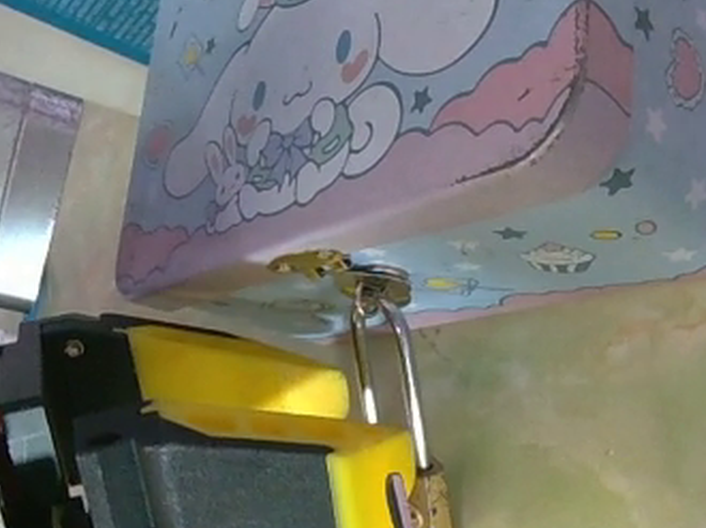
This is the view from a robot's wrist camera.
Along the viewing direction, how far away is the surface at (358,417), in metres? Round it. roughly 0.27 metres
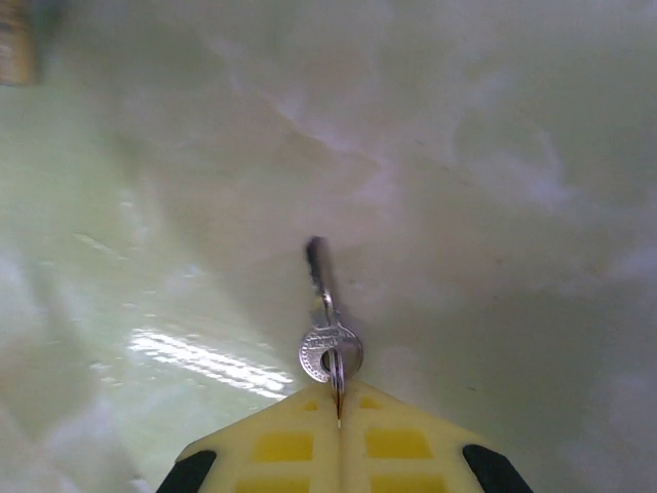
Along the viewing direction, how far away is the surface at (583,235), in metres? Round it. roughly 0.09 metres
